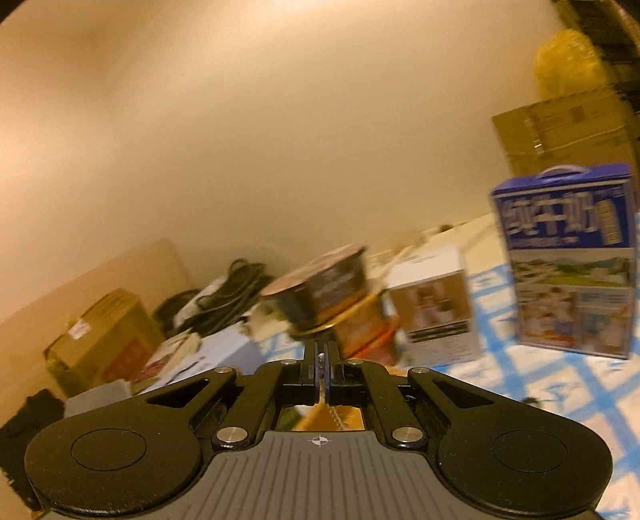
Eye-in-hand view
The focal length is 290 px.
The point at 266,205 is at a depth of 132.9 cm.
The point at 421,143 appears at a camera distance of 108.3 cm.
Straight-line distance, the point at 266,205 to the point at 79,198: 103.3 cm.
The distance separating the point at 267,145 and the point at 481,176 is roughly 93.4 cm.
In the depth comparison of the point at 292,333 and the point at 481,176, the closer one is the point at 292,333.
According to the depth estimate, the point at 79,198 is 114.9 cm from the camera.
